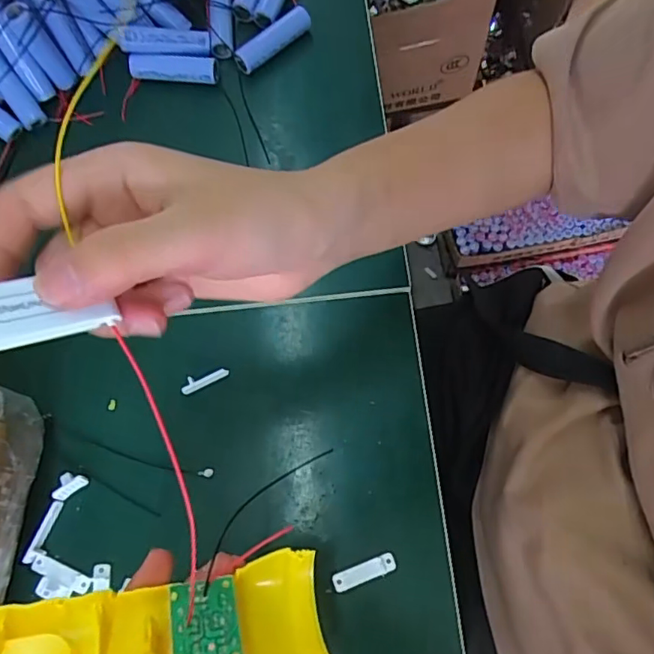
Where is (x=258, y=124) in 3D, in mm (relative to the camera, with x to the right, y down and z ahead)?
(-52, -152, 415)

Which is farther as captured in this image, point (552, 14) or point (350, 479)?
point (552, 14)

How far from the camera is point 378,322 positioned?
36.9 centimetres

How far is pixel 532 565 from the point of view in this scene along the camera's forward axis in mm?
357

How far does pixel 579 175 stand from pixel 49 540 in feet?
1.208

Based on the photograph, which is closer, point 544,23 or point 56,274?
point 56,274

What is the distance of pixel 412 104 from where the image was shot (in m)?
0.946

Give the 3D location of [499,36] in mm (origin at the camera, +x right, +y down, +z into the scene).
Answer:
(331, -557, 1059)

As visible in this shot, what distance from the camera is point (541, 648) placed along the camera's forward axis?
359 mm

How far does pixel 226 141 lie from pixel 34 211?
25.5 centimetres

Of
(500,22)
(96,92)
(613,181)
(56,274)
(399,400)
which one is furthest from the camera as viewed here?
(500,22)

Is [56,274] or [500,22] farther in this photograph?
[500,22]

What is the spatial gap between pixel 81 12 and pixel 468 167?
30.3cm

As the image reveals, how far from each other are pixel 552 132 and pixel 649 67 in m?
0.054

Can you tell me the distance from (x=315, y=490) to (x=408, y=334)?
0.116 m

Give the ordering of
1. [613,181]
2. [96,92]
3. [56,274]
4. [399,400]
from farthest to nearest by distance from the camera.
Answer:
1. [96,92]
2. [399,400]
3. [613,181]
4. [56,274]

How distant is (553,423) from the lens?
0.363 metres

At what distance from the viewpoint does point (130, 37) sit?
0.406 meters

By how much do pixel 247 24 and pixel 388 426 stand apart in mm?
329

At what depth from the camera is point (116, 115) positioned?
0.417m

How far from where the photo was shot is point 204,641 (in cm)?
21.3

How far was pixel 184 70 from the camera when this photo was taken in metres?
0.417

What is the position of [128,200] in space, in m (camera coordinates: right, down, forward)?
(-0.069, -0.044, 0.192)
